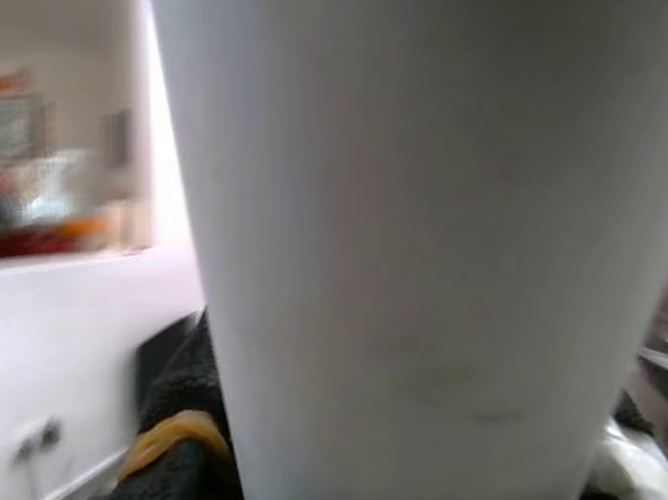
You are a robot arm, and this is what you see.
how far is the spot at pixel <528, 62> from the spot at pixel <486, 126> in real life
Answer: about 0.6 cm
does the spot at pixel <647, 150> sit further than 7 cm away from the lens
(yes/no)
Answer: no
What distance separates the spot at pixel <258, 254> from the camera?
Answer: about 5.1 cm
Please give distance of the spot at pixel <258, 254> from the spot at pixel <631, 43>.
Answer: about 4.0 cm
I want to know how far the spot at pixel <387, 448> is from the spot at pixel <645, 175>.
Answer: about 4.2 cm
